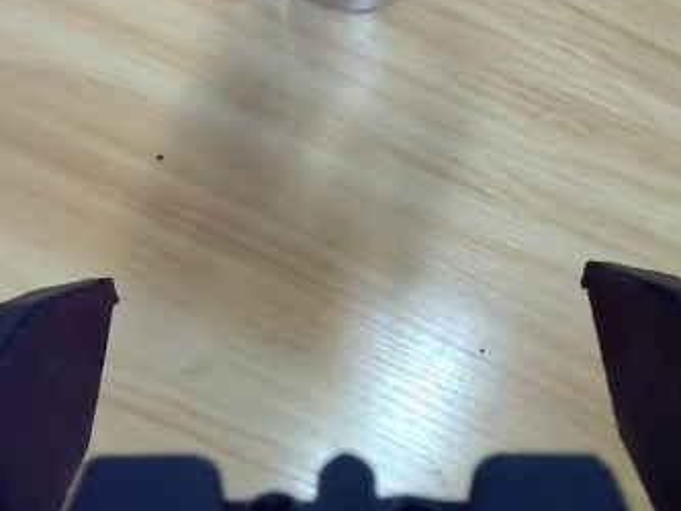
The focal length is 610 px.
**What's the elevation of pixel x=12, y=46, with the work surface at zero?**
0 millimetres

